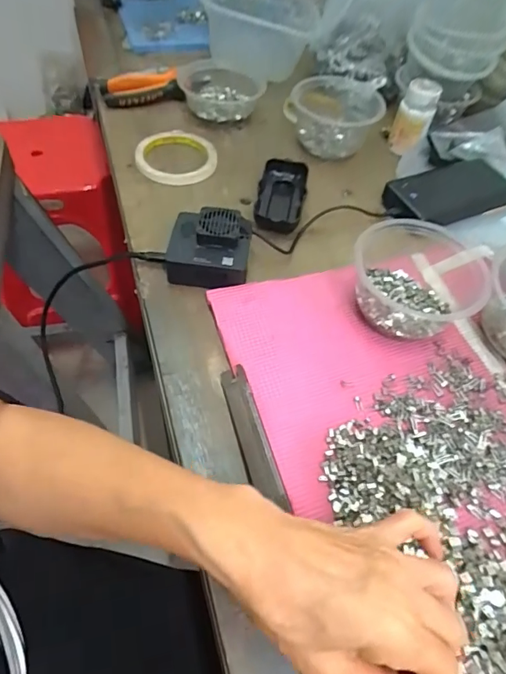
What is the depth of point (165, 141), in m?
0.552
